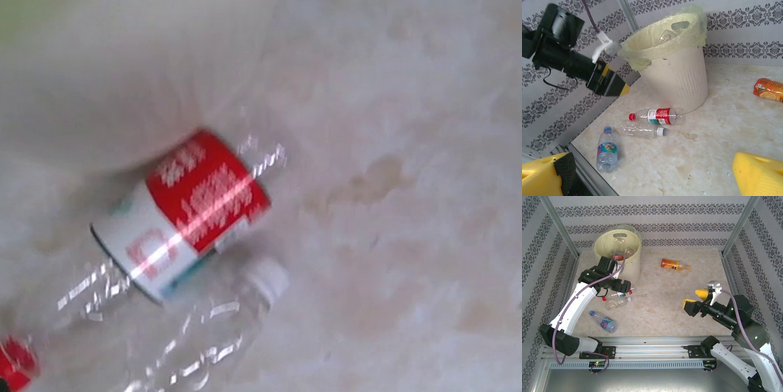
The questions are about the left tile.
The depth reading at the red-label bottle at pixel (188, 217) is 28.2 centimeters.
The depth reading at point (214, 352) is 33.1 centimeters.
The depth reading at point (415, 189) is 35.5 centimeters.
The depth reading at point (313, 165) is 35.5 centimeters.
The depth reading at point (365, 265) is 34.5 centimeters.
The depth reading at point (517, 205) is 35.7 centimeters.
